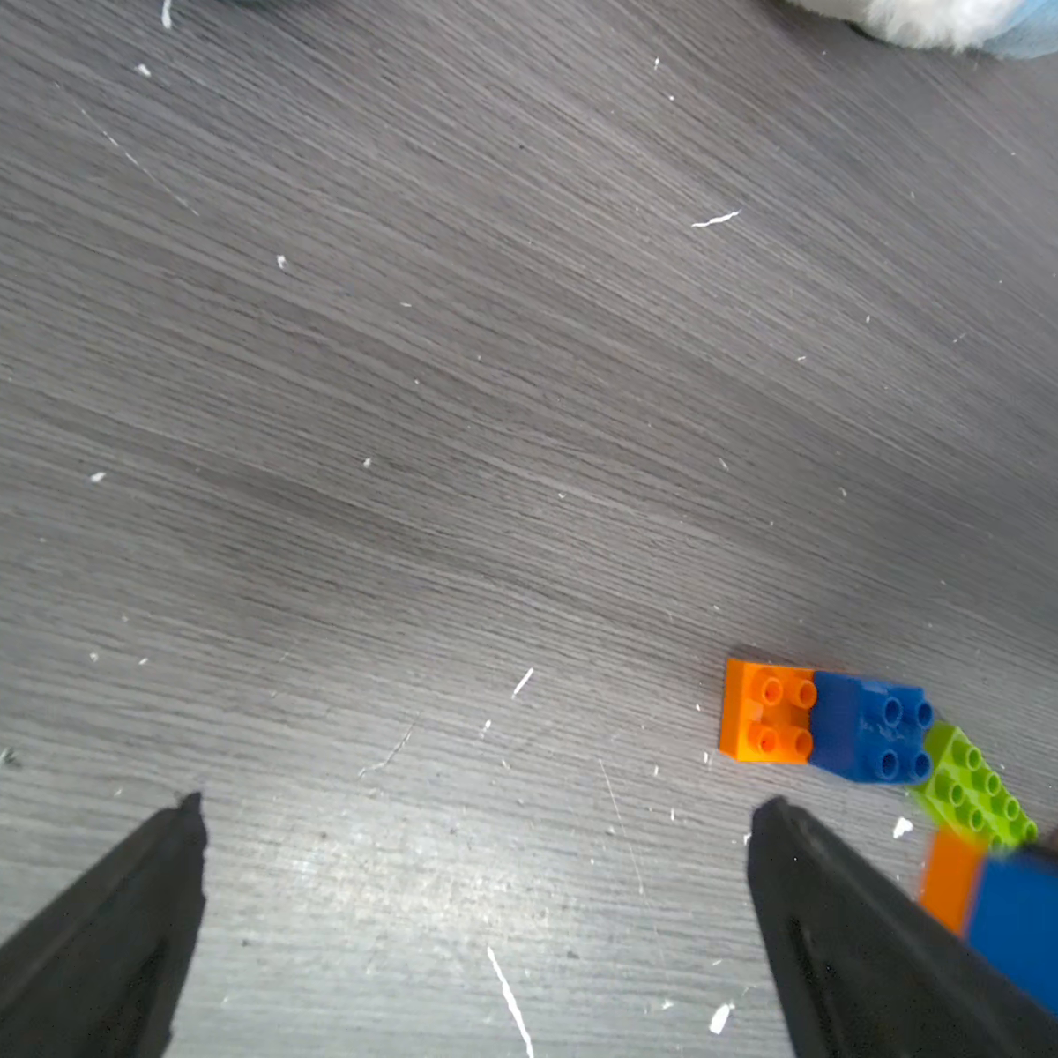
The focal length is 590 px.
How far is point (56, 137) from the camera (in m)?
0.148
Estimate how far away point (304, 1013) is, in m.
0.159
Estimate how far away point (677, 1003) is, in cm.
20.0
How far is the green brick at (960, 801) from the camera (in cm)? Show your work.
True span: about 3.2 cm
Edges: (934, 824), (995, 772)
Apparent span = sqrt((995 - 934)^2 + (824 - 772)^2) = 80 px
Distance from the camera = focal length * true span / apparent span = 590 * 3.2 / 80 = 23.6 cm
